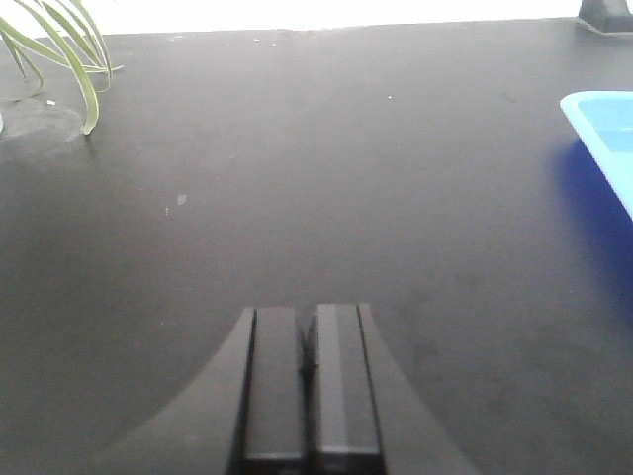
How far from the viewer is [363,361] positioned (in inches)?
3.70

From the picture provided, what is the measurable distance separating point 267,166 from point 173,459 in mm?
377

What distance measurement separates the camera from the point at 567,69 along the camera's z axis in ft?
1.912

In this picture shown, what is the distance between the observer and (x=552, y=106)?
502mm

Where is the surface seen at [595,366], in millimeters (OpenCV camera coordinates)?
(150, 78, 254)

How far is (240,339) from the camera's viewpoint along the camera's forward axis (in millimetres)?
101

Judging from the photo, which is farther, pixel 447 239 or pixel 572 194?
pixel 572 194

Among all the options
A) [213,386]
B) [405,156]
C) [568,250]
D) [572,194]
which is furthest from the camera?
[405,156]

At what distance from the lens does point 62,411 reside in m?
0.250

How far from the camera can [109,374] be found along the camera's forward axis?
10.49 inches

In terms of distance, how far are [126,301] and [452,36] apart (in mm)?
614

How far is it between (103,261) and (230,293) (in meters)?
0.100

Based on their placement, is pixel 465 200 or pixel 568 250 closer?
pixel 568 250

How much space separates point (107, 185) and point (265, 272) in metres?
0.184

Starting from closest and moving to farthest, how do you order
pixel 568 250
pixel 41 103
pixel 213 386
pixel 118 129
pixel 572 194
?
1. pixel 213 386
2. pixel 568 250
3. pixel 572 194
4. pixel 118 129
5. pixel 41 103

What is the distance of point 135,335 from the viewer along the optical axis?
0.287m

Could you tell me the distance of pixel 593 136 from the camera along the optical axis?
1.257ft

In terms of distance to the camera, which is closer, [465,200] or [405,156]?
[465,200]

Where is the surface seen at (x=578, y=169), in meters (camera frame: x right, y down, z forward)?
(0.222, -0.037, 0.402)

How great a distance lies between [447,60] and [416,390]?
49.8cm

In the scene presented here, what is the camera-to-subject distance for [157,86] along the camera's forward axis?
598mm

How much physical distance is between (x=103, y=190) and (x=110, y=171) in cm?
3.0

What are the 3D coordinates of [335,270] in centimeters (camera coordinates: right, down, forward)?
(2.0, 3.7, 32.3)
